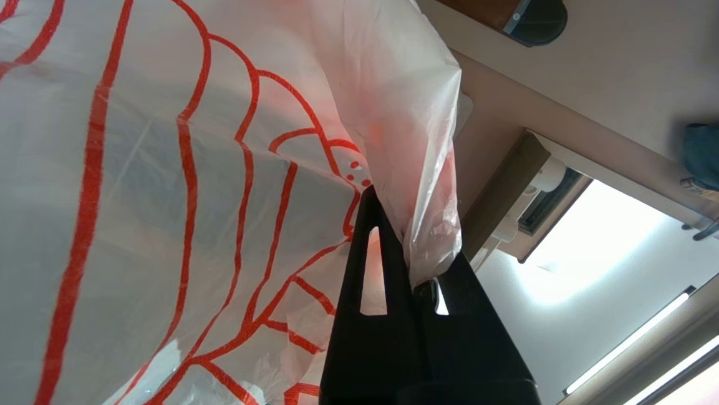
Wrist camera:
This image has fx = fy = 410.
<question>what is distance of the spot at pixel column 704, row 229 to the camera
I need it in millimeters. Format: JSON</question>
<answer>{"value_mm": 952}</answer>
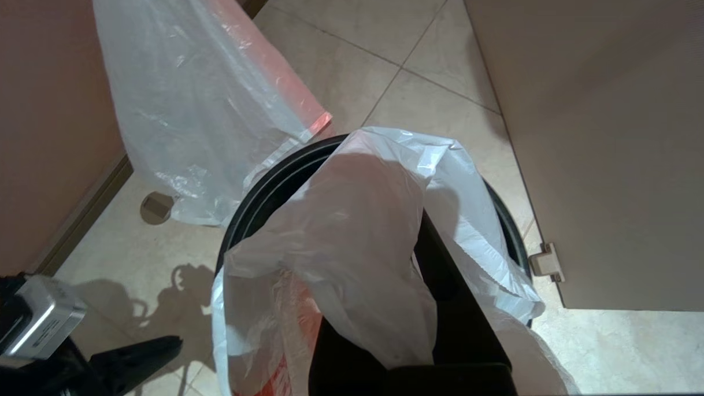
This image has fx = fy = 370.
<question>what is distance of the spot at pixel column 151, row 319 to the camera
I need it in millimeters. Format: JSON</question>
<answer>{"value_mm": 562}</answer>
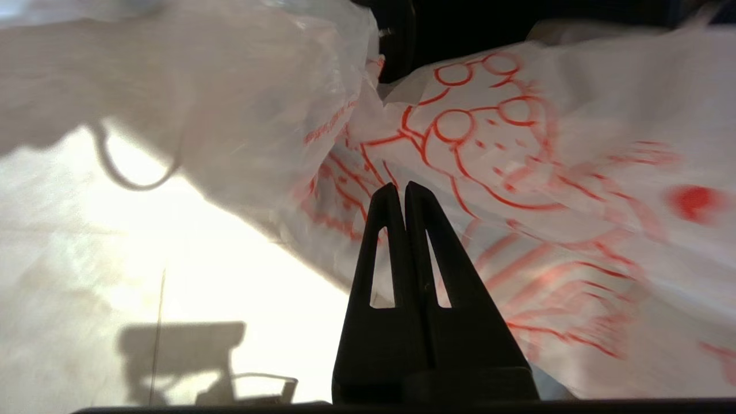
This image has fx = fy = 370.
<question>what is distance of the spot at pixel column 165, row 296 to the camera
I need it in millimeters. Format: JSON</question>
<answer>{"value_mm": 466}</answer>
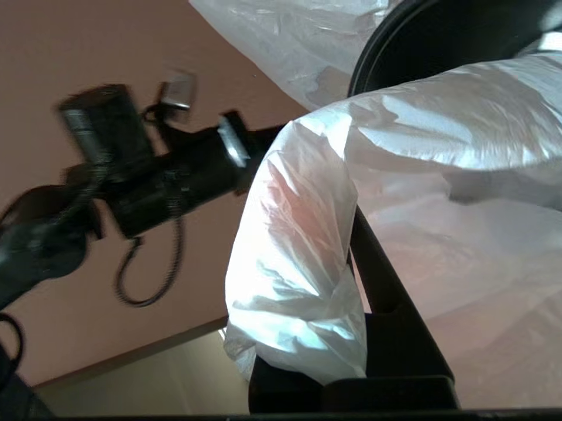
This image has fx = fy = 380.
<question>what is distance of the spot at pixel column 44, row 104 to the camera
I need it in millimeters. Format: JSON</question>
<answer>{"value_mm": 531}</answer>
